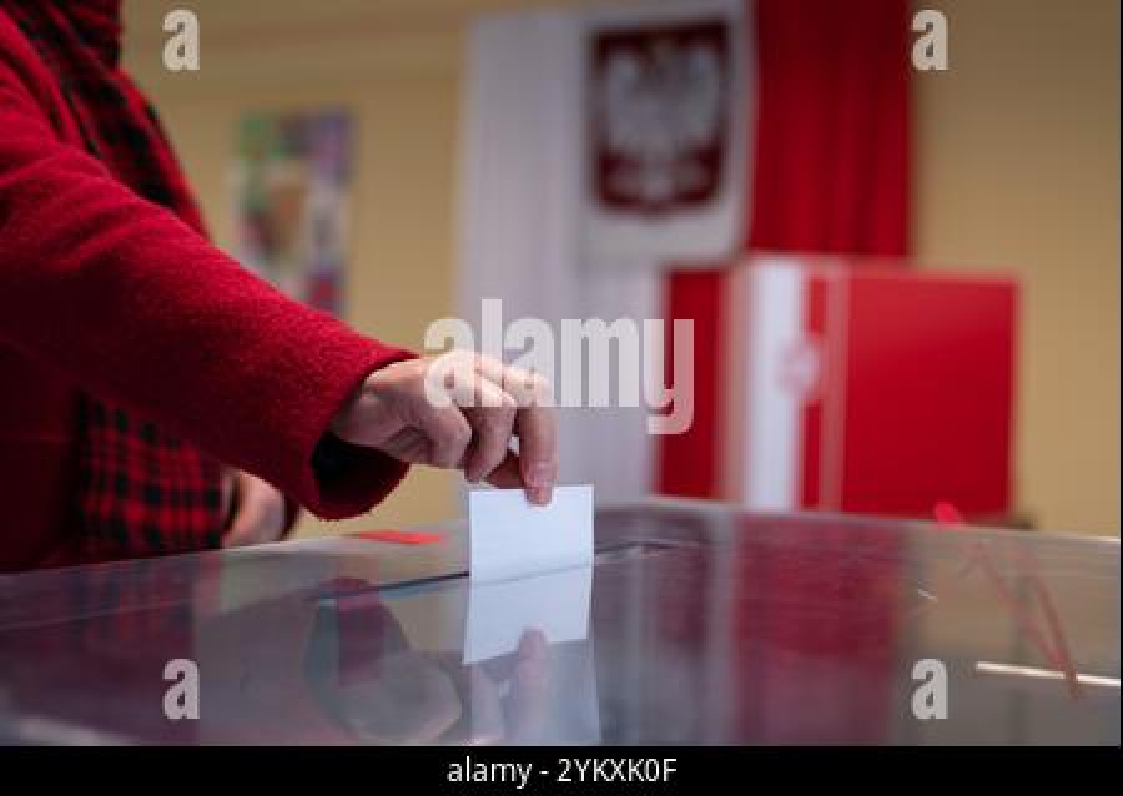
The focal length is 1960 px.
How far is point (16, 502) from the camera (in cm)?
179.5
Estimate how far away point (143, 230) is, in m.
1.525
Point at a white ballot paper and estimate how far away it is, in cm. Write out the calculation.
Location: (530, 532)
Edges: (470, 542), (592, 522)
Size in the image = sqrt((592 - 470)^2 + (542 - 522)^2) = 124 px
True size ≈ 10.6 cm
Distance from the camera = focal length * true size / size in the image = 1960 * 10.6 / 124 = 167.5 cm
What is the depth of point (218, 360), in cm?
149.8
